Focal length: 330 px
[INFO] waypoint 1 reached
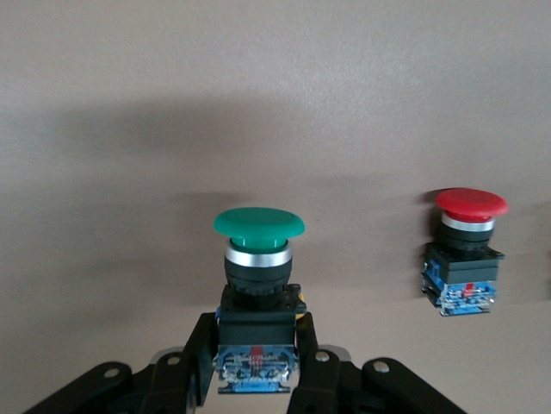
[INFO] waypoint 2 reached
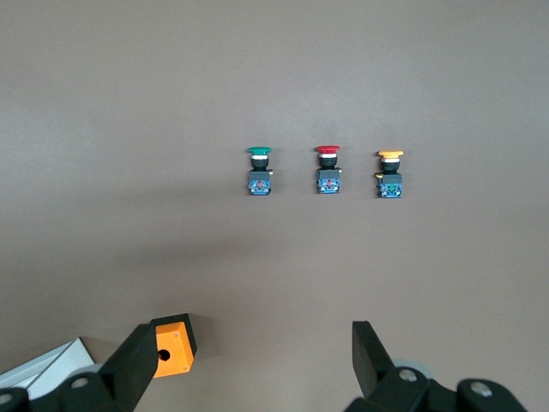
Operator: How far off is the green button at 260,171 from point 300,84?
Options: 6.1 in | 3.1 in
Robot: 6.1 in
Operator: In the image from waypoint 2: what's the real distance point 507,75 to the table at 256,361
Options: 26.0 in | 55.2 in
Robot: 26.0 in
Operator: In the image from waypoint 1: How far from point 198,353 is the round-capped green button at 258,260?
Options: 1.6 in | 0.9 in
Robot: 1.6 in
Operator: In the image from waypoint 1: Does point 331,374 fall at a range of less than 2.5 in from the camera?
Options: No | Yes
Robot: No
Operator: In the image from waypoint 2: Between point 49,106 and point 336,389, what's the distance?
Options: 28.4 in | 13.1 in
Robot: 28.4 in
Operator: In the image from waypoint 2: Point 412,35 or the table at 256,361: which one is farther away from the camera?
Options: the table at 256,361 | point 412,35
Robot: the table at 256,361
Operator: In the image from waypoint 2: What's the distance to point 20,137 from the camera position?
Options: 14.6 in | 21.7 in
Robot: 21.7 in
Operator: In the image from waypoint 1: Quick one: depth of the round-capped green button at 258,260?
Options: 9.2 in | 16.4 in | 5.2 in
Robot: 5.2 in
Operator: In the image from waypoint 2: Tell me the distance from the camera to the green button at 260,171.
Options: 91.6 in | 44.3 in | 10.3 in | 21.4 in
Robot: 21.4 in
